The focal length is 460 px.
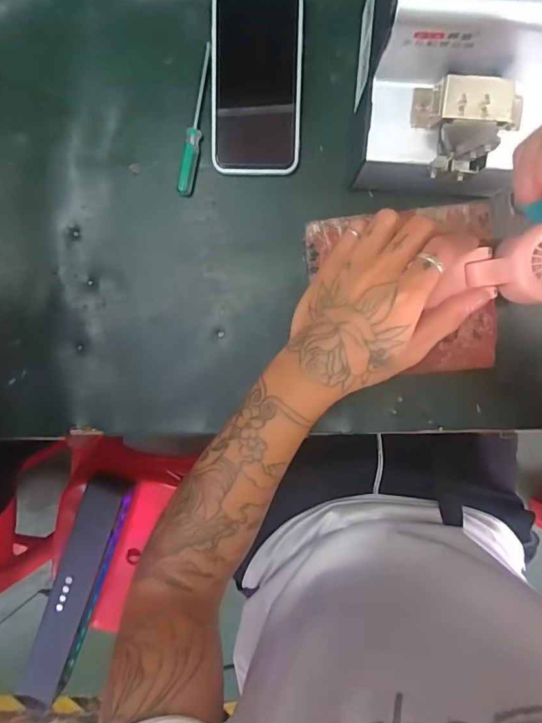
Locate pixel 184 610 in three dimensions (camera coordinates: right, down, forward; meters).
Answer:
(-0.068, 0.196, 0.359)

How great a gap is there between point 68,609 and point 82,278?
21.87 inches

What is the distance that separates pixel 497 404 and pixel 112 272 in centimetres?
36.9

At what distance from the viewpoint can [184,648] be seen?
1.105 ft

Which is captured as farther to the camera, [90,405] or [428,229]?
[90,405]

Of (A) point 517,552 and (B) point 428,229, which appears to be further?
(A) point 517,552

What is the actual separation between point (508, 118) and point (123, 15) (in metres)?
0.323

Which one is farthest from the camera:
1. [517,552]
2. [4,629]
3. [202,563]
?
[4,629]

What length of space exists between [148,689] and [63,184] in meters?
0.402

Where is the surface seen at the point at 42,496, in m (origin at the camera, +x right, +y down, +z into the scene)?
(-0.577, 0.341, 1.152)

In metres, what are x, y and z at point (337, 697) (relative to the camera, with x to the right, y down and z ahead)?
(0.044, 0.225, 0.306)

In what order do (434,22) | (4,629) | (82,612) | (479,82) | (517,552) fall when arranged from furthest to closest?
1. (4,629)
2. (82,612)
3. (517,552)
4. (479,82)
5. (434,22)

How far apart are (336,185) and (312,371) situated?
17.5 centimetres

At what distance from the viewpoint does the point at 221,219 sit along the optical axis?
404 mm

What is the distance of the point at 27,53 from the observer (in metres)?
0.390

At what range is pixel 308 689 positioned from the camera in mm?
316

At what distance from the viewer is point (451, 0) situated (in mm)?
247

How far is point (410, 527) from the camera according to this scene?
0.498m

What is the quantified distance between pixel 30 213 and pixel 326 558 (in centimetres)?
44.6

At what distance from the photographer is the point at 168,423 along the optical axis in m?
0.429

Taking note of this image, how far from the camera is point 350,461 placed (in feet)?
2.107

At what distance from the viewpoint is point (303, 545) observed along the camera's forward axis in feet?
1.713

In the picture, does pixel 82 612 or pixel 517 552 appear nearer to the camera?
pixel 517 552
